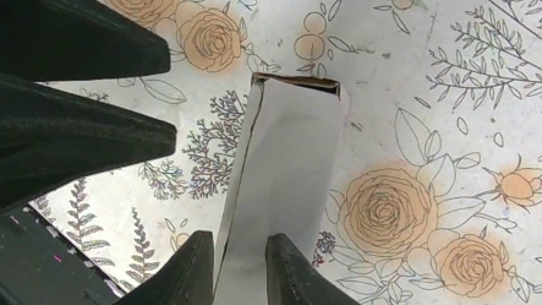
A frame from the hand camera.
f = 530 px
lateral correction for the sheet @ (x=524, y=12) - Right: 0.113 meters
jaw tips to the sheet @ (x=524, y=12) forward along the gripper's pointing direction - 0.104 meters
